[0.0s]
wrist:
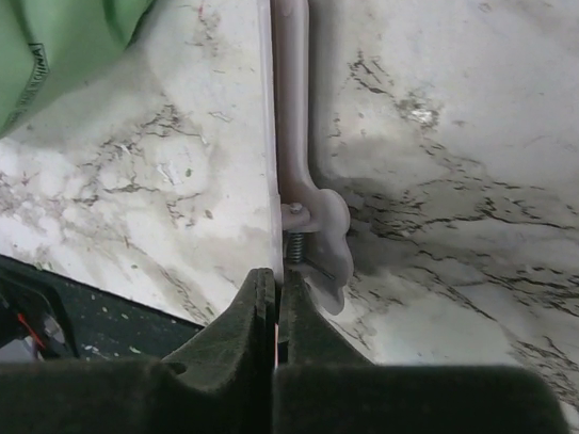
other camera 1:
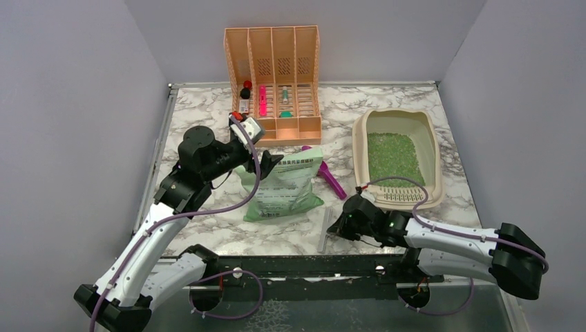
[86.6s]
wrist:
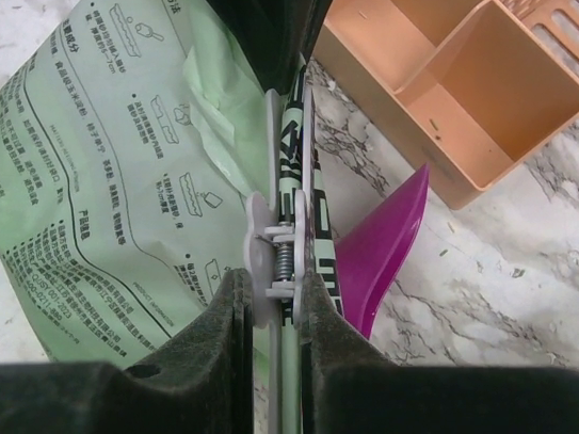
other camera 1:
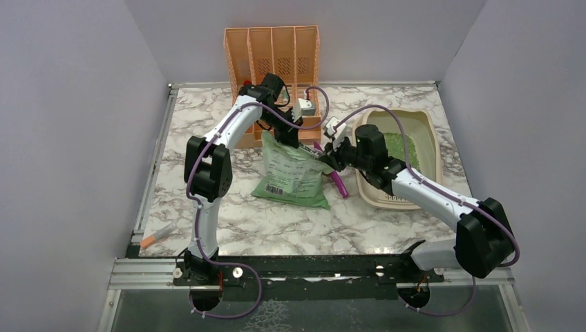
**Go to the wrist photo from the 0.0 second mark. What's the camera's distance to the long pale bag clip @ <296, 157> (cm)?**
About 14.4 centimeters

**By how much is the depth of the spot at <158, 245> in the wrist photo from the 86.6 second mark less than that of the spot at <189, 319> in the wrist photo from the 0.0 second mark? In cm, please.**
5.8 centimeters

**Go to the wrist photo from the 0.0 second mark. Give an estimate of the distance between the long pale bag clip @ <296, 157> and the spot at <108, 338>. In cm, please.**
About 26.6 centimeters

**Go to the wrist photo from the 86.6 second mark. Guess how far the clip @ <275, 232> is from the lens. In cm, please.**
About 15.8 centimeters

